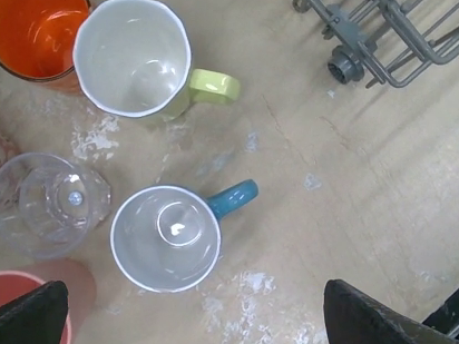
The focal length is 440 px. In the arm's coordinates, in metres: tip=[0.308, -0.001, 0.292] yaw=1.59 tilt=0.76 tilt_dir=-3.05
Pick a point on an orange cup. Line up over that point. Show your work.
Orange cup: at (36, 6)
Spot straight below the gripper: (221, 234)
Error right in the image ≈ -0.157 m
Error up in the image ≈ 0.185 m
Image right, in the arm's axes = (cos(yaw), sin(yaw)) = (cos(1.59), sin(1.59)) = (-0.019, 1.000)
Image up, in the arm's axes = (-sin(yaw), cos(yaw)) = (-1.000, -0.019)
Move = error right × image right + error up × image up = -0.157 × (-0.019, 1.000) + 0.185 × (-1.000, -0.019) = (-0.182, -0.161) m
Goal = tip + move = (0.308, -0.001) + (-0.182, -0.161) = (0.126, -0.162) m
Distance to move = √((-0.182)² + (-0.161)²) = 0.243 m
Already lined up (within 0.02 m)? 0.243 ≥ 0.02, so no
